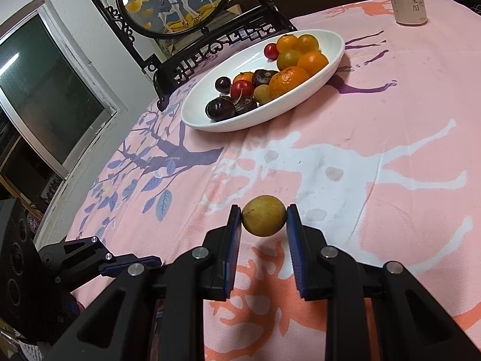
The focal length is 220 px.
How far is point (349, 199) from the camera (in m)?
0.142
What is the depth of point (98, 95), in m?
1.088
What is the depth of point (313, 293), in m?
0.065
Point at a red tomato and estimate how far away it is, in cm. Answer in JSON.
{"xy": [242, 87], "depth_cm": 26.1}
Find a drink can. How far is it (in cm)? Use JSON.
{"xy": [406, 9], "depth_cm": 24.4}
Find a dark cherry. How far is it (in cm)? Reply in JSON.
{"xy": [220, 109], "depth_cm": 22.0}
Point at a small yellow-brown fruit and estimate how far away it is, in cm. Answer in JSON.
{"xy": [263, 216], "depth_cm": 11.6}
